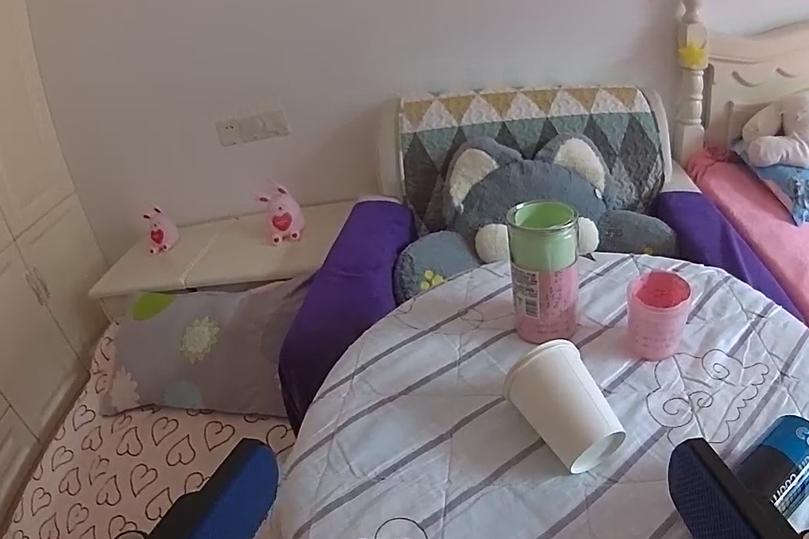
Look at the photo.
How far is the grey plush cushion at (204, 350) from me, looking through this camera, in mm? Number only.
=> 1024
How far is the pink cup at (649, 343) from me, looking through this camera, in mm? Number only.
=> 441
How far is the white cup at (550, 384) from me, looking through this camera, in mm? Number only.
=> 365
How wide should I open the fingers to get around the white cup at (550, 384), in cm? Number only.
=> 6.1
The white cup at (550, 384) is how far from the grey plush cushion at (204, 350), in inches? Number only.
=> 38.1
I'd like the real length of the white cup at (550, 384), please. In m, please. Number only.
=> 0.104
